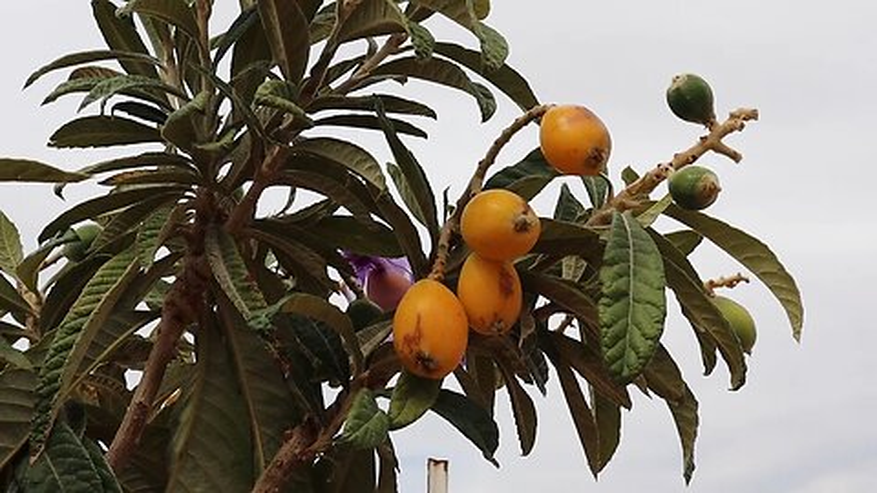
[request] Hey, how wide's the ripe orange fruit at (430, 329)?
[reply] 3.4 cm
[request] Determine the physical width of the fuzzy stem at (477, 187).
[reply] 0.7 cm
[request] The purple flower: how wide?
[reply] 2.7 cm
